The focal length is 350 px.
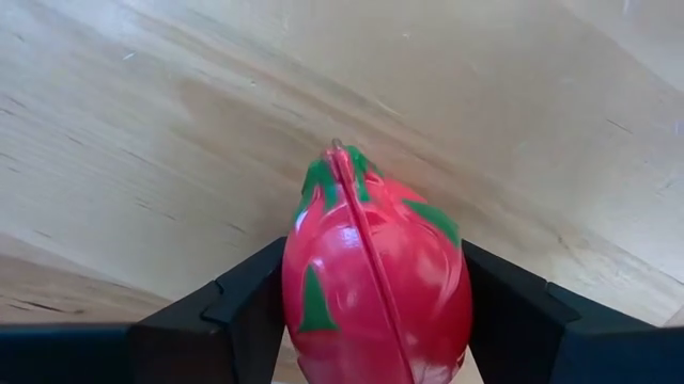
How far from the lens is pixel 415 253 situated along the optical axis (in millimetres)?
71

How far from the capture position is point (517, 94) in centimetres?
10.5

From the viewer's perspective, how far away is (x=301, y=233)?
78 mm

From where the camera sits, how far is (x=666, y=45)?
0.102m

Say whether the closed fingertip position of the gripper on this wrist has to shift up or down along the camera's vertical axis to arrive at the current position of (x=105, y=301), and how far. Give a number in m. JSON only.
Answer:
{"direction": "down", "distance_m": 0.019}

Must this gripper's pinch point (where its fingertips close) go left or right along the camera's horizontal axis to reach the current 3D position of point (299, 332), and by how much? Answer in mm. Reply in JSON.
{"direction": "left", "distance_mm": 20}

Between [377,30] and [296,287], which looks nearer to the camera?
[296,287]

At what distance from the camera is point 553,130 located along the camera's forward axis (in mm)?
109

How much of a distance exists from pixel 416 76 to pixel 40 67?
0.107 m

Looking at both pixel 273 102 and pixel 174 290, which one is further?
pixel 174 290

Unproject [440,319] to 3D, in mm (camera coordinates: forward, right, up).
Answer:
(71, 20, -25)

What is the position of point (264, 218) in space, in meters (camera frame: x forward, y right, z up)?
(0.115, -0.026, -0.007)

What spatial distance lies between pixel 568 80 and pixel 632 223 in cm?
6.0

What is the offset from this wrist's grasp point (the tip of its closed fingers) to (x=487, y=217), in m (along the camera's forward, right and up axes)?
(0.009, 0.039, 0.012)

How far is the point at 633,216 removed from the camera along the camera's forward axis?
121 millimetres

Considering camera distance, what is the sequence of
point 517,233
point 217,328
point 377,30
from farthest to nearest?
point 517,233
point 377,30
point 217,328

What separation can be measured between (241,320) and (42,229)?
95 mm

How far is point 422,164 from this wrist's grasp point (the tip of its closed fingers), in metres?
0.033

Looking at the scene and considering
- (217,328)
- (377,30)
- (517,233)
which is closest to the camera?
(217,328)

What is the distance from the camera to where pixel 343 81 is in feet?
0.332

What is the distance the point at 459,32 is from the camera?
9.8 centimetres

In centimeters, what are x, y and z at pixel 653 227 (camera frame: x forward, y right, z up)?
(12.3, 11.1, -1.1)

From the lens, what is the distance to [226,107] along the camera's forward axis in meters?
0.102

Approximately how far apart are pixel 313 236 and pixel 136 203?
0.071 metres

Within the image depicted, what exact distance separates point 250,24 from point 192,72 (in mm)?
21

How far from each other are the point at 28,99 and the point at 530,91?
14.8 centimetres
